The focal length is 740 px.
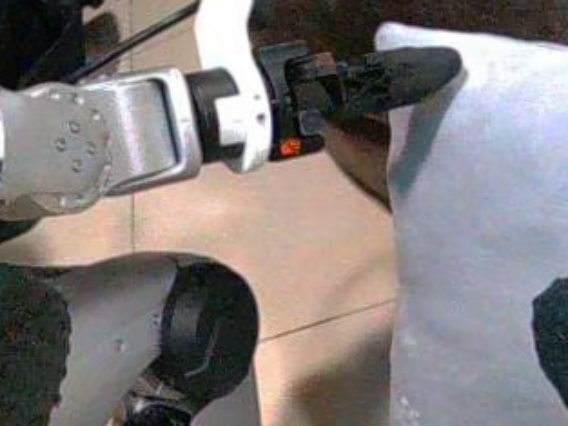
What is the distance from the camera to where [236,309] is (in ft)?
1.402

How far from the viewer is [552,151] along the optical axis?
35.0 cm

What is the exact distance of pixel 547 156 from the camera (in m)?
0.351

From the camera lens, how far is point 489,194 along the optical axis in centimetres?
37.2

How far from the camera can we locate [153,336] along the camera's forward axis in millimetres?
394

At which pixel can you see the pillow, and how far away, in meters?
(494, 312), 0.404 meters

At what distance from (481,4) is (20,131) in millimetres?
264

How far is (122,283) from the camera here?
388 mm

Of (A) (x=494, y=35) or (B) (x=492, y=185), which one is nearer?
(B) (x=492, y=185)

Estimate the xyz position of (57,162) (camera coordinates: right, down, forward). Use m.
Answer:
(-0.095, -0.021, 0.300)

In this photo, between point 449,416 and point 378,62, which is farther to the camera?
point 449,416

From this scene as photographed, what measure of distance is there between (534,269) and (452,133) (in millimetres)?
81

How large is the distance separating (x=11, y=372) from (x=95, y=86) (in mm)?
261

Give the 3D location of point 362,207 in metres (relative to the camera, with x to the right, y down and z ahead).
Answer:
(0.085, -0.005, 0.813)

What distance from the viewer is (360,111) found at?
1.197 feet

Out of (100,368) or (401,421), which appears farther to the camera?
(401,421)

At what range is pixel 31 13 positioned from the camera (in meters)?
1.113

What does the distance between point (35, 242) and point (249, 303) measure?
0.630 m
